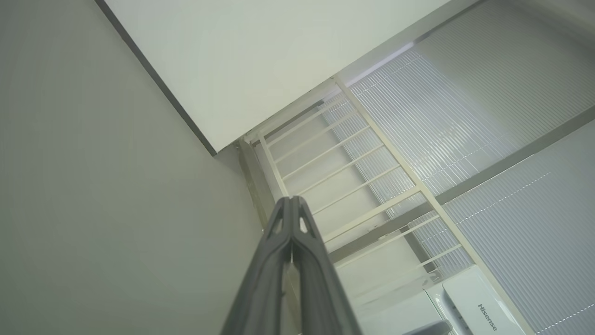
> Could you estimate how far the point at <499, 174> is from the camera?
1.24 m
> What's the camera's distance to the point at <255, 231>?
1.34 m
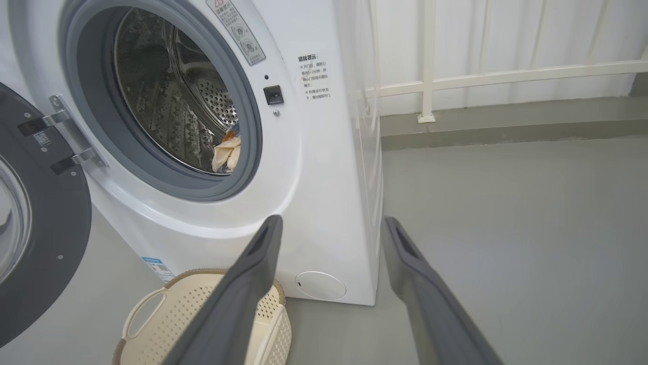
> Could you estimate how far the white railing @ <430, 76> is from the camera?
0.97 m
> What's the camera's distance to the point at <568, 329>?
0.40 m
